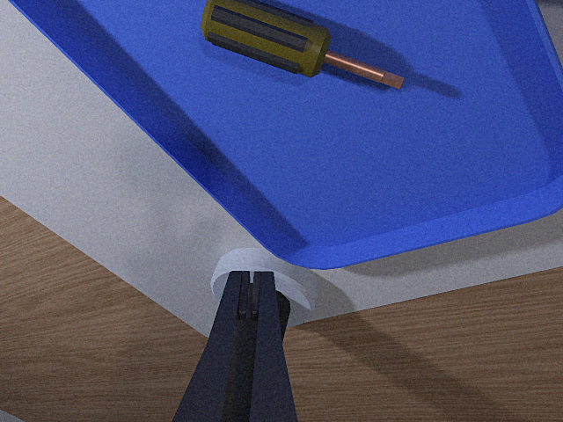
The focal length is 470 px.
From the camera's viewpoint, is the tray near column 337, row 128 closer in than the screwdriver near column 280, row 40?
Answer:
No.
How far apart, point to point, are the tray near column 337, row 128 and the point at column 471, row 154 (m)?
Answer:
Roughly 0.074 meters.
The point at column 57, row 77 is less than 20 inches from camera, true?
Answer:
Yes.
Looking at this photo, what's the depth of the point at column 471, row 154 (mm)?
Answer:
Roughly 256 millimeters.
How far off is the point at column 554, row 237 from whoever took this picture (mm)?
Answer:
Roughly 290 millimeters.
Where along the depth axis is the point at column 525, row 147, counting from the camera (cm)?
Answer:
Roughly 24.5 centimeters.
